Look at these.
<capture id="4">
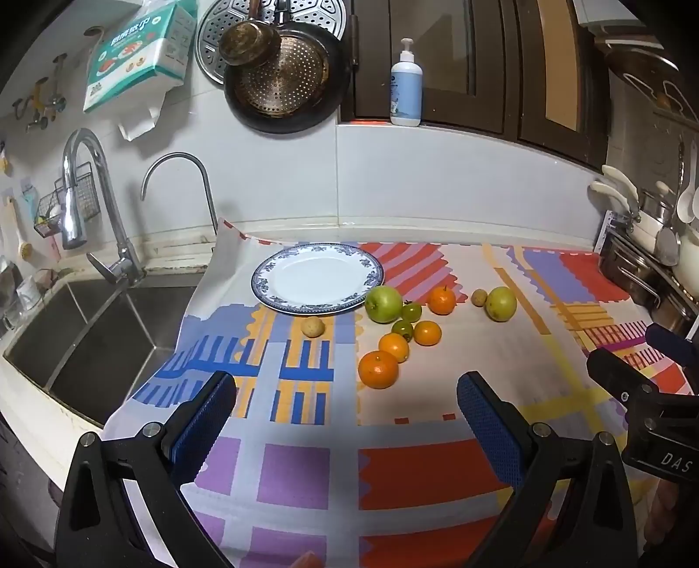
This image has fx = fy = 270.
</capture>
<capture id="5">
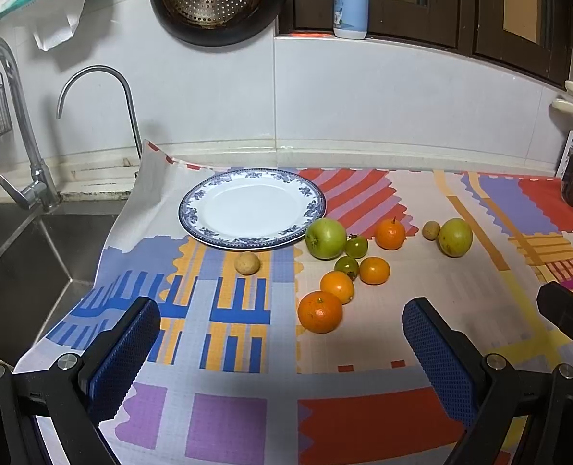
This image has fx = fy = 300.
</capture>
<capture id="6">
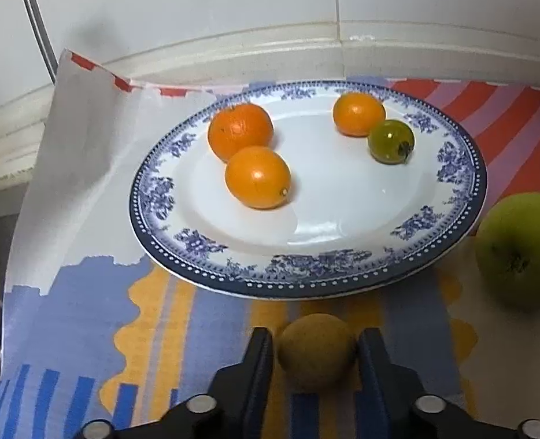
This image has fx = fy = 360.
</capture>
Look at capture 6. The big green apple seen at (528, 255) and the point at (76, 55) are 13 in apart.
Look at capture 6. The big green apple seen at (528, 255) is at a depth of 4 in.
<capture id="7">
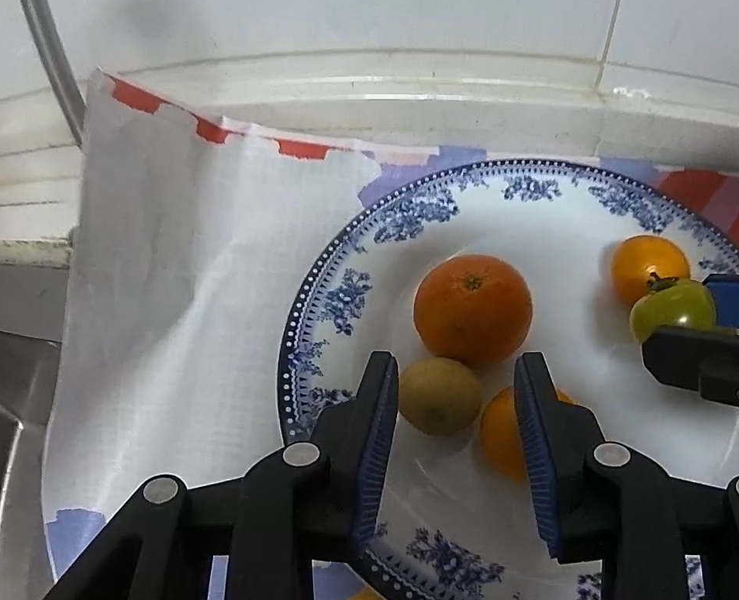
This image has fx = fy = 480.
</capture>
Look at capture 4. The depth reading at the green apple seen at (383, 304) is 13 in.
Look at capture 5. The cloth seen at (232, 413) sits 8 in from the camera.
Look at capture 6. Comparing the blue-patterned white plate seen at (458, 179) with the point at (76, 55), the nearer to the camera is the blue-patterned white plate seen at (458, 179).
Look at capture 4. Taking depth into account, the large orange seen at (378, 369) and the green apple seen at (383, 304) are 4 in apart.
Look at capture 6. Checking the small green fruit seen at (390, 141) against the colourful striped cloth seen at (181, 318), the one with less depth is the colourful striped cloth.
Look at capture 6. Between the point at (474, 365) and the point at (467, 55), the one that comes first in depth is the point at (474, 365).
